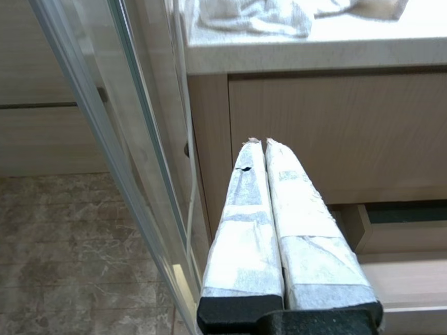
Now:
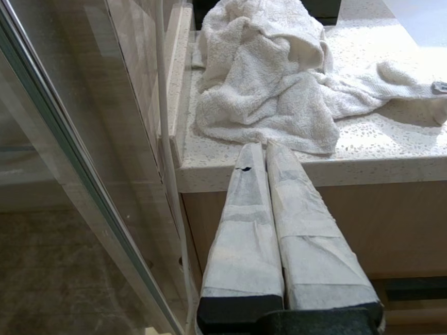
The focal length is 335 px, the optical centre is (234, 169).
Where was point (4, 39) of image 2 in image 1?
out of view
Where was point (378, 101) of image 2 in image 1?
[347, 3]
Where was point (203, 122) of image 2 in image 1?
[205, 14]
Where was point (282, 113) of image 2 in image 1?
[269, 8]
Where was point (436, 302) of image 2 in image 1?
[413, 224]
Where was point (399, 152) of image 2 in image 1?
[362, 36]
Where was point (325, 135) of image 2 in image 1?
[303, 21]
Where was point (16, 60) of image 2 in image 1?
out of view
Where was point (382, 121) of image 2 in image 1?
[351, 18]
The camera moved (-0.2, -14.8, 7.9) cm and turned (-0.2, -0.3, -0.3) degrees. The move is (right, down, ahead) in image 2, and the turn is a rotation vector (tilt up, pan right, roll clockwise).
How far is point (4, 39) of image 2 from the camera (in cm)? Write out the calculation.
Match in image 1: out of view, so can't triangulate
Depth ≈ 15.0 cm
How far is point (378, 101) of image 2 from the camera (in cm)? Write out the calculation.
Match in image 1: (347, 3)
Lens distortion: small
With the camera's turn undone = (347, 3) rotated by (0.2, 0.3, 0.3) degrees = (350, 2)
Parallax in y = 2 - 101 = -99 px
Pixels from centre = 2 - 169 = -167 px
Depth = (focal length × move down - pixels from centre × move ahead) / parallax = (335 × (-14.8) - (-167) × 7.9) / (-99) = (-4958 - (-1319.3)) / (-99) = -3638.7 / (-99) = 36.8 cm
